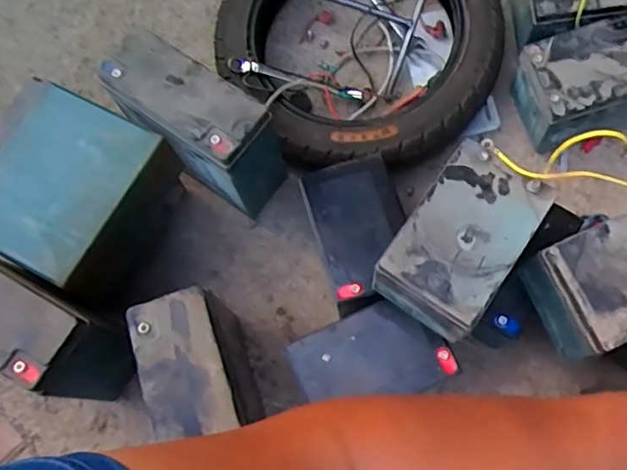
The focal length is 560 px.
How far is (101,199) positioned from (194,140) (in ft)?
0.76

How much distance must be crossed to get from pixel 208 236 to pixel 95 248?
0.17m

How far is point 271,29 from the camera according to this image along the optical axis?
30.75 inches

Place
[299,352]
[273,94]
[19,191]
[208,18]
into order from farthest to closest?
[208,18] > [273,94] > [19,191] > [299,352]

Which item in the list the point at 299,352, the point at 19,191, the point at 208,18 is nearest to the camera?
the point at 299,352

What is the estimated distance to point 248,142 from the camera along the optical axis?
0.57m

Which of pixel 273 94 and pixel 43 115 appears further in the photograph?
pixel 273 94

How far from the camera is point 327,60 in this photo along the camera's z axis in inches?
30.37

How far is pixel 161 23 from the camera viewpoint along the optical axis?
862mm

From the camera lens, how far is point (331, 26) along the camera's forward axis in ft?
2.59

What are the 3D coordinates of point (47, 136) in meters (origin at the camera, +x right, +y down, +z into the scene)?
(-0.285, -0.105, 0.616)

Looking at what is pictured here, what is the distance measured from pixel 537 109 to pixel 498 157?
0.643ft

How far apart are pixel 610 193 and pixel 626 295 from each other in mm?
260

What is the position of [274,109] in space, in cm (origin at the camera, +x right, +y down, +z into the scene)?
(-4.6, -15.1, 67.8)

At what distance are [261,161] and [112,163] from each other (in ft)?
0.67

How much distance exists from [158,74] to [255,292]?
0.27 meters

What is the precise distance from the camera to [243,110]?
56.2cm

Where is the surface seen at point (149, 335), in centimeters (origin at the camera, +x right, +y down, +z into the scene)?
(-14.1, 8.7, 49.2)

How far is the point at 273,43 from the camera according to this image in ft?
2.59

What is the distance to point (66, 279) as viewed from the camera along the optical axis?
53.4 centimetres

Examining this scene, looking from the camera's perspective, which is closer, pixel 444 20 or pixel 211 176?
pixel 211 176

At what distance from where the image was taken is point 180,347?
48.9 centimetres

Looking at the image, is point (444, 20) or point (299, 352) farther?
point (444, 20)
